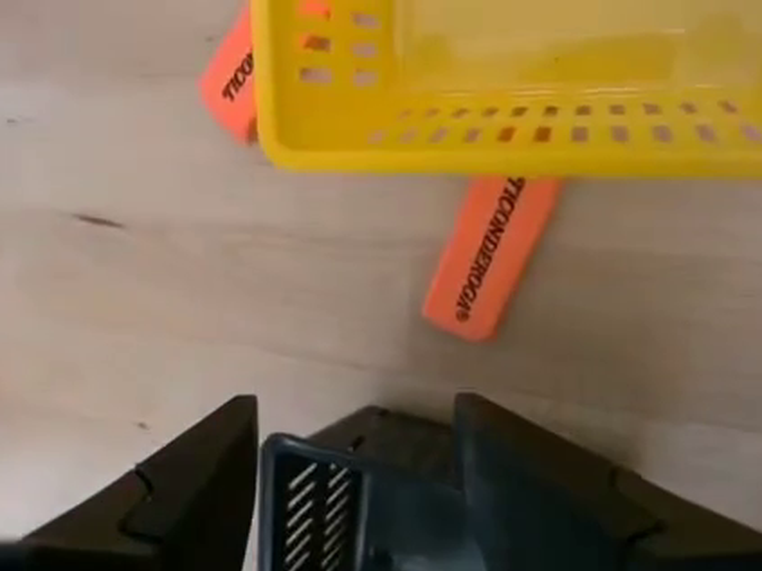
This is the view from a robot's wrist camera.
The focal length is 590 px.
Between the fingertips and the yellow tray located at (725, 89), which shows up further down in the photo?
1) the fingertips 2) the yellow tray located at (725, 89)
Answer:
1
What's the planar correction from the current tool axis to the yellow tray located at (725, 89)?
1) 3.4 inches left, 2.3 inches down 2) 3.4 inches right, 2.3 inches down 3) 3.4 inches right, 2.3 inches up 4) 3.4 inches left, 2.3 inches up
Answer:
3
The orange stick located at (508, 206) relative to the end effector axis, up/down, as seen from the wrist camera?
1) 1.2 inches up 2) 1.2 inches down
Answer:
1
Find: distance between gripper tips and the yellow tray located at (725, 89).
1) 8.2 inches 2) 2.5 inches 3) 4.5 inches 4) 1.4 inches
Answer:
3
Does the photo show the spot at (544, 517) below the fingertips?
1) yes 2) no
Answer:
1
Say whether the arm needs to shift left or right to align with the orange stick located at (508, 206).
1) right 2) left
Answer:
1
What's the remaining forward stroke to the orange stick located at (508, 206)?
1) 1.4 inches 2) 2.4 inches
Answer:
2
